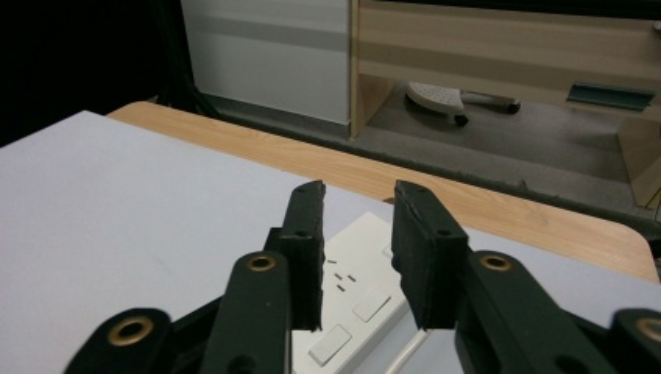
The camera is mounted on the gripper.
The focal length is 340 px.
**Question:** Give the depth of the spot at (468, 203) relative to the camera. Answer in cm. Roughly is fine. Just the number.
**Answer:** 40

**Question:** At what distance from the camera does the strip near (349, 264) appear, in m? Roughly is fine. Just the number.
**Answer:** 0.28

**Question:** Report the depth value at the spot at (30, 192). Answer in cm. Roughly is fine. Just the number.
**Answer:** 41

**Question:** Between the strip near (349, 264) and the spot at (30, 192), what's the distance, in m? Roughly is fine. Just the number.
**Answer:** 0.40

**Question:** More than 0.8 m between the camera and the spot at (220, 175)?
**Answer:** no

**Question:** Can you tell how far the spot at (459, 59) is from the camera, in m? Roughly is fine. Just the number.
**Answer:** 1.21

